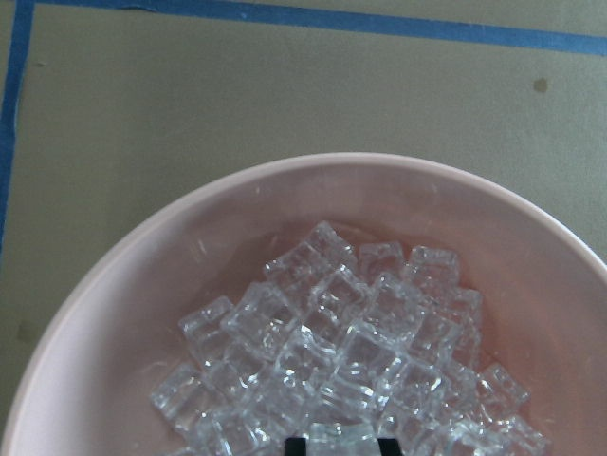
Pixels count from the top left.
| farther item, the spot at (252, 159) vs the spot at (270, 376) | The spot at (252, 159). |
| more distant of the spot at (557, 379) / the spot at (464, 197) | The spot at (557, 379). |
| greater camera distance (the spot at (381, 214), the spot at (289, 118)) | The spot at (289, 118). |
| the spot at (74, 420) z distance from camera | 14.6cm. |
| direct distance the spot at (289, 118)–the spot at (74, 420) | 16.4cm. |
